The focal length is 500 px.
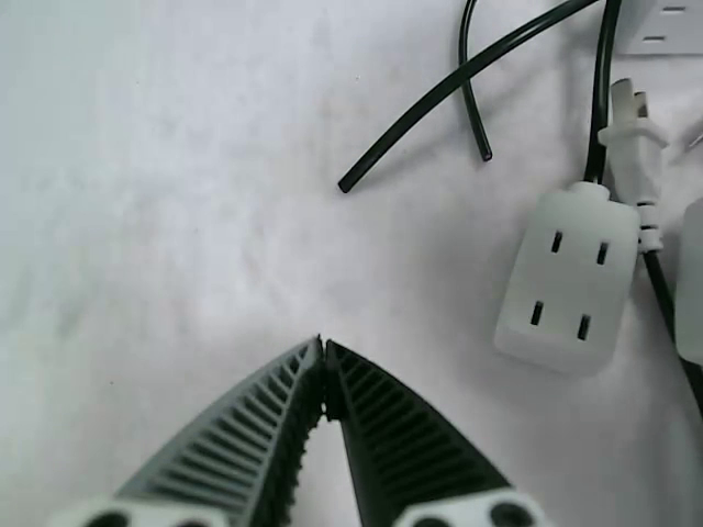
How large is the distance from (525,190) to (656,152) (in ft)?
0.113

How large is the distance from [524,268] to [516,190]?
0.087ft

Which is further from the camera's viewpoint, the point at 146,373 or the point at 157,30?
the point at 157,30

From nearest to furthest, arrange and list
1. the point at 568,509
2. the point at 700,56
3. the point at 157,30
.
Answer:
the point at 568,509
the point at 700,56
the point at 157,30

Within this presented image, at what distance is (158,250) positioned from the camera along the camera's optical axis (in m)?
0.155

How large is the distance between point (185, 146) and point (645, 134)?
13.5 cm

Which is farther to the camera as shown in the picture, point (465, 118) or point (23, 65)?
point (23, 65)

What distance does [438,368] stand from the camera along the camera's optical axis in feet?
0.439

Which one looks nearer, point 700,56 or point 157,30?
point 700,56

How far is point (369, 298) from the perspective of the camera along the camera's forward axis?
5.57 inches

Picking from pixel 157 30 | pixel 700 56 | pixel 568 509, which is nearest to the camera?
pixel 568 509

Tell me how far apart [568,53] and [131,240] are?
145mm

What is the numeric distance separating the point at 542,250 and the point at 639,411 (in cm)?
4.5

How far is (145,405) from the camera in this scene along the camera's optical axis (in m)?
0.142

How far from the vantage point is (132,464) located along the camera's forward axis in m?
0.140

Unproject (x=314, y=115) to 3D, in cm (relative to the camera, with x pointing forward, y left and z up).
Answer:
(15.9, 0.8, 4.5)

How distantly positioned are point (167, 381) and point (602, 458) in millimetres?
116

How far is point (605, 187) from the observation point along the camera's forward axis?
0.464 feet

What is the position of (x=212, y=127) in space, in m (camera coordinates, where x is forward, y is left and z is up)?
(0.163, 0.042, 0.042)

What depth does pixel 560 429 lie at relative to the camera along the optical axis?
4.94 inches

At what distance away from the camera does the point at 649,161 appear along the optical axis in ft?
0.440

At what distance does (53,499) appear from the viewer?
0.460 feet

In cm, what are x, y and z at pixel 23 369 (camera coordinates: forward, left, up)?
(15.1, 9.5, -3.4)
